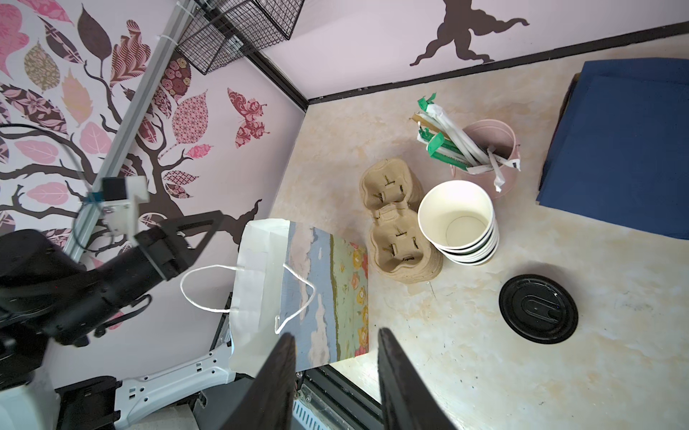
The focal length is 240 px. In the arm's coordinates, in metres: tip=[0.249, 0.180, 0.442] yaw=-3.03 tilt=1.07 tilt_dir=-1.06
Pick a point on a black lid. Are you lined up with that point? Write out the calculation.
Black lid: at (539, 312)
Spot straight below the gripper: (485, 342)
Gap right in the picture ≈ 0.084 m
Gap up in the picture ≈ 0.038 m
Picture right, in the arm's axes = (cos(yaw), sin(yaw)) = (cos(-3.03), sin(-3.03)) = (-0.994, -0.111)
Picture up, in the arm's axes = (-sin(yaw), cos(yaw)) = (0.111, -0.994)
Move = gap right · picture right + gap up · picture up = 0.084 · (-0.994, -0.111) + 0.038 · (0.111, -0.994) = (-0.079, -0.047) m
New position = tip + move = (0.249, 0.180) + (-0.079, -0.047) = (0.170, 0.133) m
Length of the move = √((-0.079)² + (-0.047)²) = 0.092 m
Lined up (within 0.02 m)? 0.092 ≥ 0.02, so no
